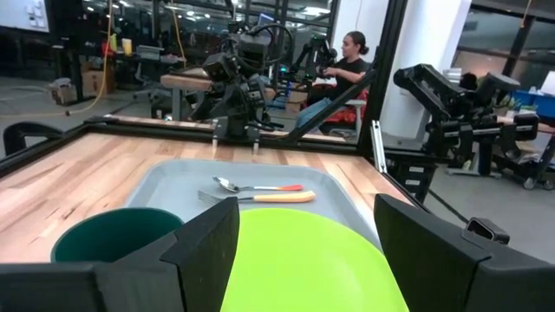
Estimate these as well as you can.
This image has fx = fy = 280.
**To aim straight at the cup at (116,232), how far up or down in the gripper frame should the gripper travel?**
3.1 inches down

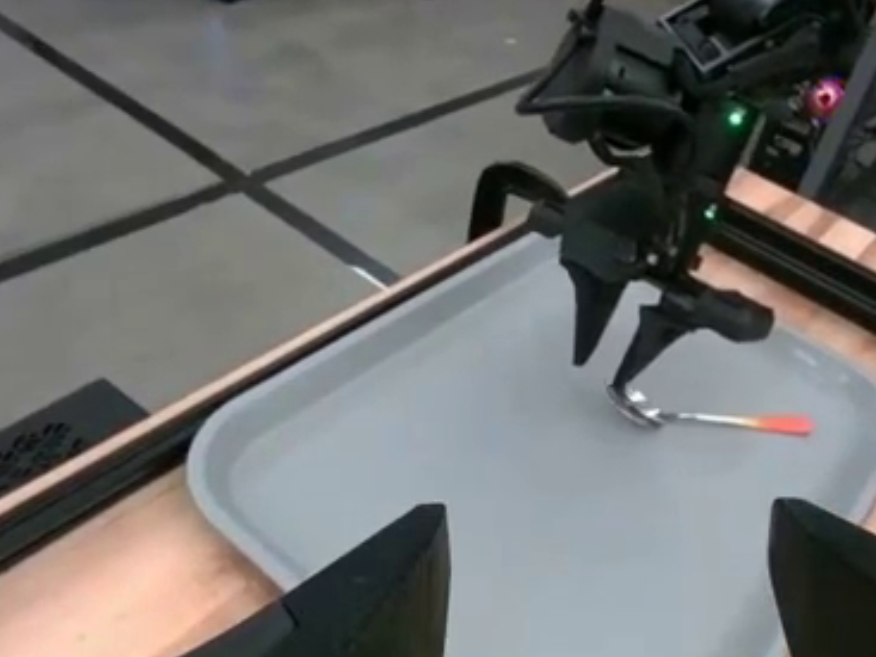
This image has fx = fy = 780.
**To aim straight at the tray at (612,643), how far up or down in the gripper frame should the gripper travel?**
9.2 inches down

